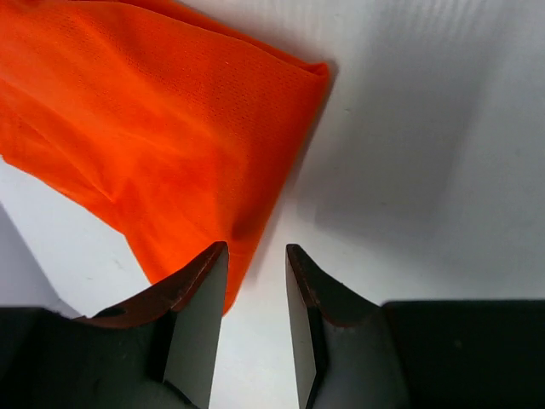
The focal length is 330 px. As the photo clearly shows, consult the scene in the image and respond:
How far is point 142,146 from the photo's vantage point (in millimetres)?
171

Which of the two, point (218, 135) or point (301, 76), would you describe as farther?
point (218, 135)

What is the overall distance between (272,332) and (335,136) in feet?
0.545

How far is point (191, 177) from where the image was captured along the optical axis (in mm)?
163

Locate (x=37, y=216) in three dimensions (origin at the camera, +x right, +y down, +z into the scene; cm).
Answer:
(-29.0, 0.9, 41.3)

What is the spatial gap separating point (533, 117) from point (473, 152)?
0.018m

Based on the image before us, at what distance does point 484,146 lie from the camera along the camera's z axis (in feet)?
0.336

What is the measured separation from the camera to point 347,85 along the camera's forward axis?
0.115 m

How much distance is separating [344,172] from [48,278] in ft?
2.090

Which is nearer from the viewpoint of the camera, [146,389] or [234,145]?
[146,389]

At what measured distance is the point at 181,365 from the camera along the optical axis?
0.076m

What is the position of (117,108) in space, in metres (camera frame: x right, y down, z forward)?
(-0.073, -0.049, 0.159)

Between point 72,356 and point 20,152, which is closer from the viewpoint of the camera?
point 72,356

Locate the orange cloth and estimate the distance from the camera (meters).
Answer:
[154,128], 0.156 meters

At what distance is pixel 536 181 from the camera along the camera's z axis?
10.0 cm

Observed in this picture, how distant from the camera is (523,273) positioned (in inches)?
4.62

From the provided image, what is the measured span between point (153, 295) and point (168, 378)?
0.025 metres

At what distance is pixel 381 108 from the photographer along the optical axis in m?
0.113
